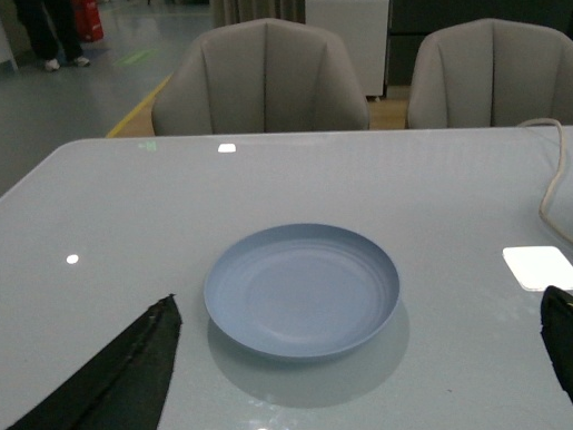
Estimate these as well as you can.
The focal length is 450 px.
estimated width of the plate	8 inches
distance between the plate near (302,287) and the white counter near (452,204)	11 inches
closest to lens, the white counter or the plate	the plate
